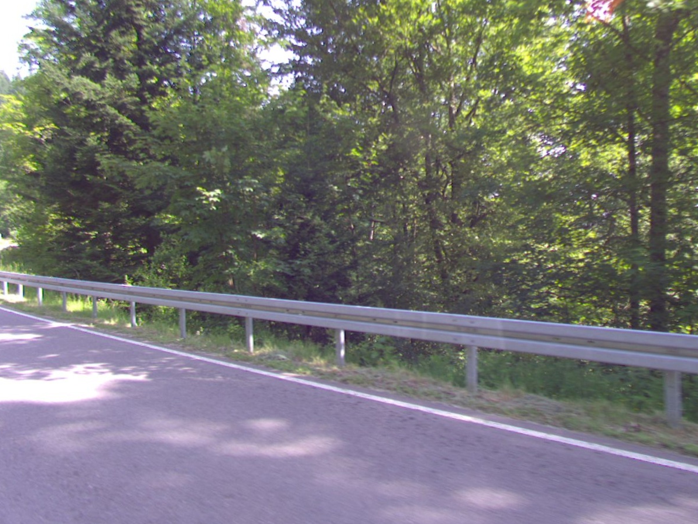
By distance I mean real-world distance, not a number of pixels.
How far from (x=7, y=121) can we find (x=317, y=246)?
26209mm

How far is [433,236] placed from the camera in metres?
22.1

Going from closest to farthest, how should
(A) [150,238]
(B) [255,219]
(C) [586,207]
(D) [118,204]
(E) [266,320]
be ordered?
(E) [266,320], (C) [586,207], (B) [255,219], (D) [118,204], (A) [150,238]

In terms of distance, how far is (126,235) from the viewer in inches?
893

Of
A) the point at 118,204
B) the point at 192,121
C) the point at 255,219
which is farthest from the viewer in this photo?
the point at 118,204

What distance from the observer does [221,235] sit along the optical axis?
48.9 feet

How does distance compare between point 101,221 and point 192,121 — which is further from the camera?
point 101,221

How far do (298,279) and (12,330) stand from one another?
5.69 metres

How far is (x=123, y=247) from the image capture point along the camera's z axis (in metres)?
23.1

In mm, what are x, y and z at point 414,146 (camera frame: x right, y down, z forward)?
(2081, -3586, 18388)

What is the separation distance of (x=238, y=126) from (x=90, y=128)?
16.5m

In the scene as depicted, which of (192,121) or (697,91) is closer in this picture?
(697,91)

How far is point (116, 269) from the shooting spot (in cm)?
2322

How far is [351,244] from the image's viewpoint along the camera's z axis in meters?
14.6

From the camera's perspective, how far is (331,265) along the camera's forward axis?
43.7ft

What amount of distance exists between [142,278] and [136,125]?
281 inches

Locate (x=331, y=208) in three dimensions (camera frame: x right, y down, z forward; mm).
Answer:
(-521, -1514, 17043)

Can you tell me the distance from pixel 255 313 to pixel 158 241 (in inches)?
670

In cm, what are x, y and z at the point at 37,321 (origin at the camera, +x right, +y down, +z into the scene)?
(-674, 123, 1298)

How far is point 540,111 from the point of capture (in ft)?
48.7

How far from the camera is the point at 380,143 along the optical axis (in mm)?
18876

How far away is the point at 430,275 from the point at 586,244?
700cm

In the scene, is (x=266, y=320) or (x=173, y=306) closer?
(x=266, y=320)
